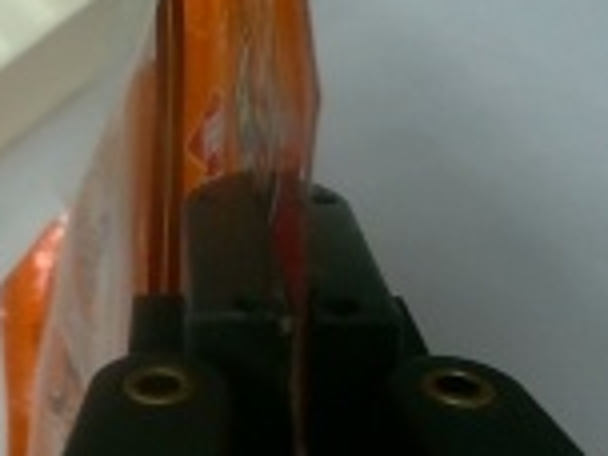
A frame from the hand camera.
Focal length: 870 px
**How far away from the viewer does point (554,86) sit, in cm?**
31.3 cm

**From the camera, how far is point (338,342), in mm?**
79 mm

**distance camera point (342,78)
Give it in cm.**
31.8 cm

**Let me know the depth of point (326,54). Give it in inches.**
12.7 in

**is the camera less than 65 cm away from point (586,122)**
Yes

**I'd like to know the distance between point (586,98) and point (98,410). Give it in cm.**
27.3 cm

